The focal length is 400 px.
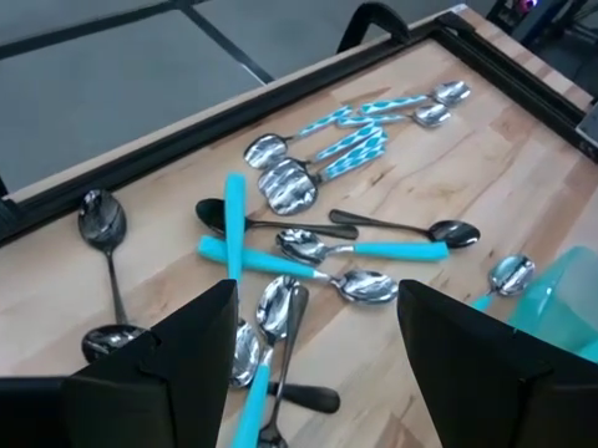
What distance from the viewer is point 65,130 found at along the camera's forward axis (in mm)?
1397

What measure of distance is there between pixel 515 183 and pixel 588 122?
229 millimetres

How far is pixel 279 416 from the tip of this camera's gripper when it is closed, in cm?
24.4

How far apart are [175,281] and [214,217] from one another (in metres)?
0.069

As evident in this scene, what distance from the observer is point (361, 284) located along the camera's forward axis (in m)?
0.384

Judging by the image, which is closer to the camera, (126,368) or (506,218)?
(126,368)

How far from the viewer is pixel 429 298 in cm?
9.3

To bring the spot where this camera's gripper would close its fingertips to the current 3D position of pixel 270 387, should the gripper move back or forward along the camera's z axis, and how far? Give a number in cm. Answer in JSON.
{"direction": "forward", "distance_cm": 21.2}

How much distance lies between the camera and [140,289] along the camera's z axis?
33.5 centimetres

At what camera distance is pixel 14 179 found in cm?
124.6

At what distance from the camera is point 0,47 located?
1.508m

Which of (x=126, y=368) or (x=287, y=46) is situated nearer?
(x=126, y=368)

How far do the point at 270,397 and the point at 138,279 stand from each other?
0.485 feet

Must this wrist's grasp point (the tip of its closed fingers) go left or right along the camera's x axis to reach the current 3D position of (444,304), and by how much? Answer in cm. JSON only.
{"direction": "right", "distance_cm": 2.6}

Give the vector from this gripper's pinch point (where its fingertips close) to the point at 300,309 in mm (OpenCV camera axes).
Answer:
(-4, 55, 247)

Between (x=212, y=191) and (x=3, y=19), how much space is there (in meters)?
1.821

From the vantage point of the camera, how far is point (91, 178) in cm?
36.0

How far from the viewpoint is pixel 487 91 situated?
674 millimetres

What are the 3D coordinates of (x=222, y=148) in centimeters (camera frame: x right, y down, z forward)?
(-8.5, -8.3, 44.5)

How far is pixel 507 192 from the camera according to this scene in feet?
1.791

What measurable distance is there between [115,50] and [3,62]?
1.366ft

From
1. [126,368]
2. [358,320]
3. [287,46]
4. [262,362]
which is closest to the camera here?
[126,368]

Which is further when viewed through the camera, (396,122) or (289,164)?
(396,122)

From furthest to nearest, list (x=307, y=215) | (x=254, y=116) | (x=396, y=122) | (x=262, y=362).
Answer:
1. (x=396, y=122)
2. (x=254, y=116)
3. (x=307, y=215)
4. (x=262, y=362)

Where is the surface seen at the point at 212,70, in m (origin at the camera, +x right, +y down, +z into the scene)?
(-0.386, -0.683, 1.778)

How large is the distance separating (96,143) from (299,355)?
4.401ft

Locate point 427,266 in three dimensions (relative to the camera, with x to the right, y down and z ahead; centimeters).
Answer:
(13.8, 4.6, 43.8)
